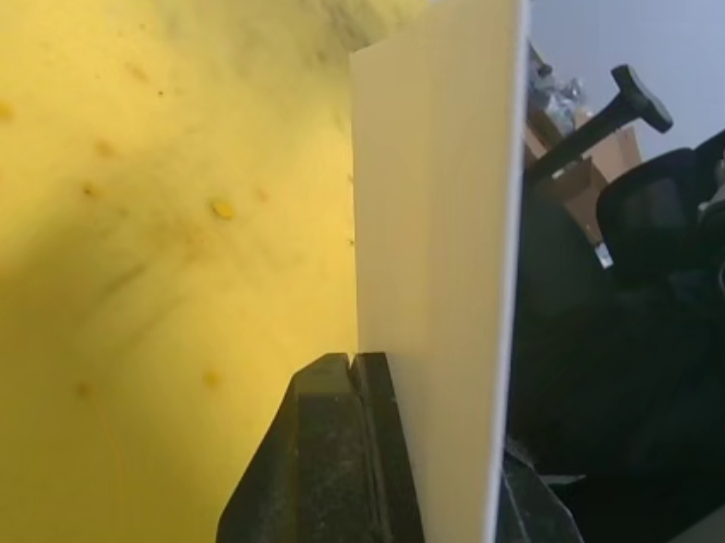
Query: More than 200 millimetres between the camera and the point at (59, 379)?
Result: No
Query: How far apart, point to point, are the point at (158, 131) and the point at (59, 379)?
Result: 82 millimetres
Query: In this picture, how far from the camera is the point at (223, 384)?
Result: 157 millimetres
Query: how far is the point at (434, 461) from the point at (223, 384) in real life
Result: 104 millimetres
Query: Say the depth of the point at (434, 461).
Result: 60 millimetres
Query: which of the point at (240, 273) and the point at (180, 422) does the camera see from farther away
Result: The point at (240, 273)
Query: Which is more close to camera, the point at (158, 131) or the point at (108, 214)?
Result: The point at (108, 214)
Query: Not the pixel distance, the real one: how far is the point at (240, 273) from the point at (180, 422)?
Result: 50 millimetres
